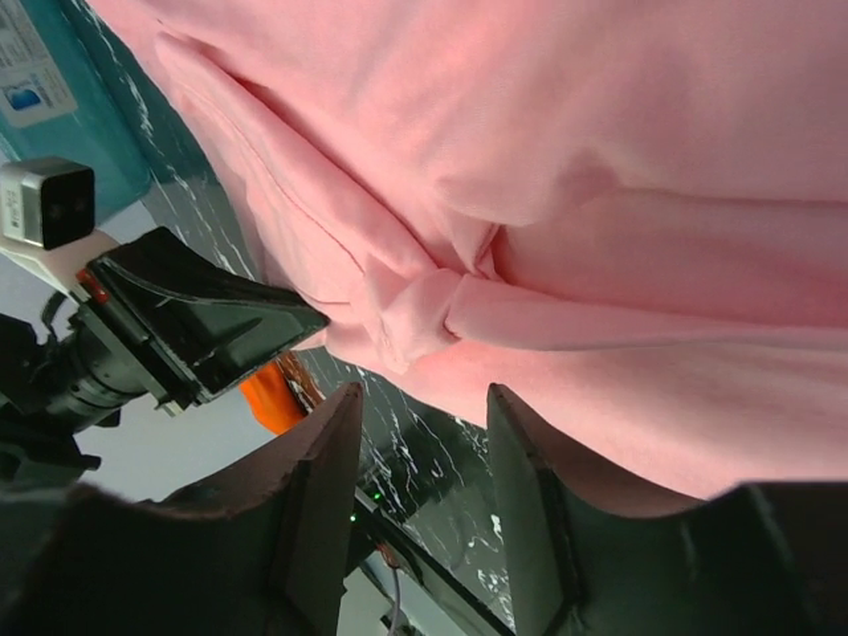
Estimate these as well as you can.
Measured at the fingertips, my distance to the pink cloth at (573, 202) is 0.07 meters.
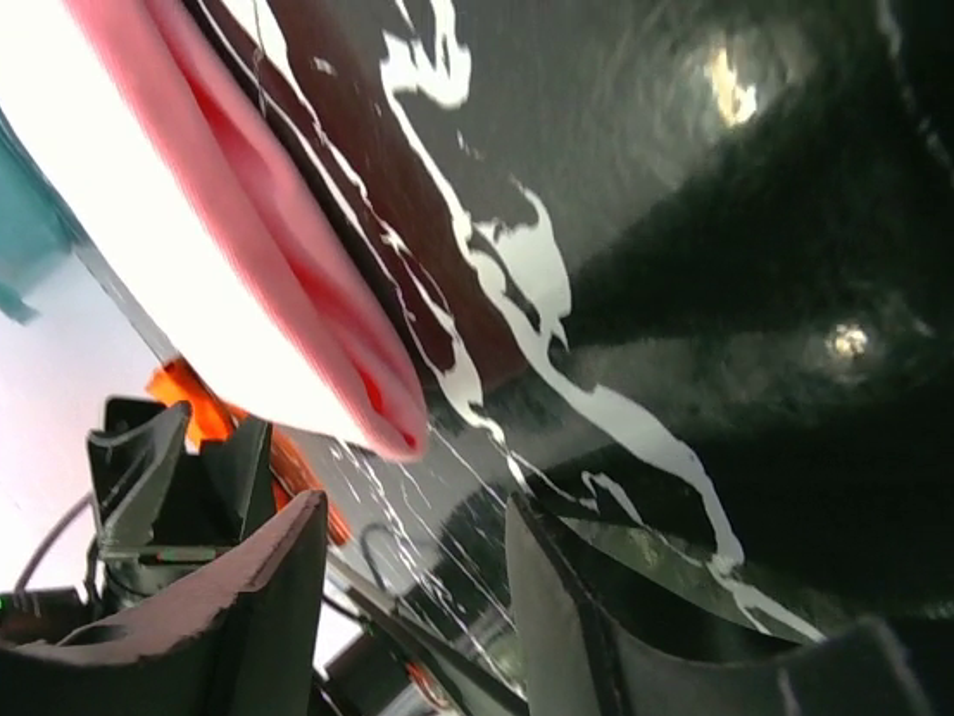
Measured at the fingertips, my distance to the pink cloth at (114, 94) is 0.10 meters.
